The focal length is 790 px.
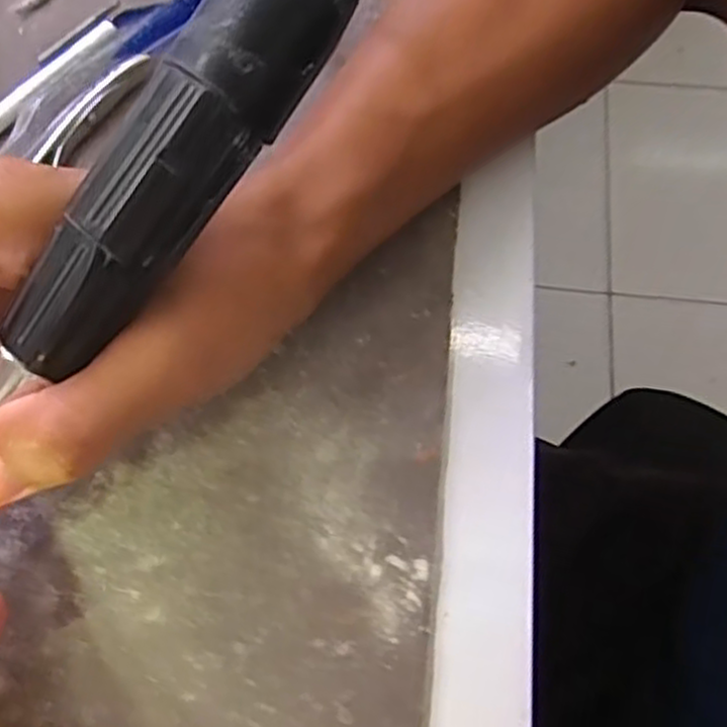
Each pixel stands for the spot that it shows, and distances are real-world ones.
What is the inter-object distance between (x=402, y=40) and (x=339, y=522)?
0.151 m

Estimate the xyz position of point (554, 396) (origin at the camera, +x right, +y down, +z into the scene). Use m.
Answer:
(0.259, 0.051, 1.138)

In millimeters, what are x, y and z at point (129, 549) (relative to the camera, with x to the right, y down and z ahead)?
(-72, 57, 229)

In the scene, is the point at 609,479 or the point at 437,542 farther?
the point at 609,479

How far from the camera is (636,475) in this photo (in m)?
0.502

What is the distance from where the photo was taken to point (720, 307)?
1.157 metres

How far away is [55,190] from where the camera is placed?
175mm

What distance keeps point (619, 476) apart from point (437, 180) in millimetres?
295

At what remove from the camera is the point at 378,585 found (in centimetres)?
23.3

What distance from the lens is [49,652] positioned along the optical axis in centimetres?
21.4

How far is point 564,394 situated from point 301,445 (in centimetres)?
93.3

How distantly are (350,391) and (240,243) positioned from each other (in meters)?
0.074

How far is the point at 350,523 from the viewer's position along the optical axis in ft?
0.786

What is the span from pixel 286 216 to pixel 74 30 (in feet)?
0.528

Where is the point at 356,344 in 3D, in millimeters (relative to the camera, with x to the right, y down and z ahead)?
(-4, -6, 266)

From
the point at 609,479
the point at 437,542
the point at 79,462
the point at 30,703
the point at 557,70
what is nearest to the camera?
the point at 79,462

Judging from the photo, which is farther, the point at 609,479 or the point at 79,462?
the point at 609,479

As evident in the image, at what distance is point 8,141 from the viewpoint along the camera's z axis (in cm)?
28.5

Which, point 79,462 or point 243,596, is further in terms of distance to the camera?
point 243,596

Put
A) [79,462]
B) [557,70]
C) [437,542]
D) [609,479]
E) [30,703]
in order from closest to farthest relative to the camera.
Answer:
[79,462]
[30,703]
[437,542]
[557,70]
[609,479]

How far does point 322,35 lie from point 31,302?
3.25 inches

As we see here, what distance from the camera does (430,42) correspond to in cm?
25.4

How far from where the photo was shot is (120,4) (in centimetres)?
31.8
